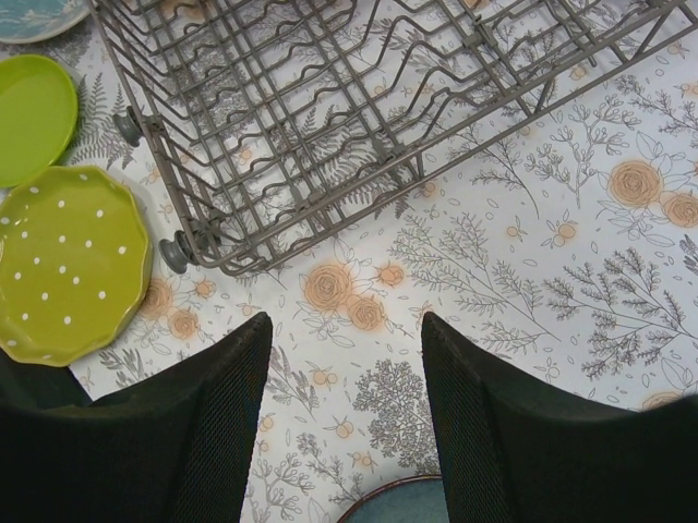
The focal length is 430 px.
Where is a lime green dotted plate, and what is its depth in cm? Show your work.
Position in the image: (76, 253)
Edge pixels: (75, 167), (75, 359)
Span in pixels = 359 - 167 = 192 px
Actual span ~ 18.8 cm
Distance = focal length * actual span / span in pixels = 430 * 18.8 / 192 = 42.1 cm
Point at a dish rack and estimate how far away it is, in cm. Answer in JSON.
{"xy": [291, 119], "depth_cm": 39.7}
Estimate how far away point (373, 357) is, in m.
0.359
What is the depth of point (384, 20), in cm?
40.5
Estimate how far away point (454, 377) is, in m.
0.100
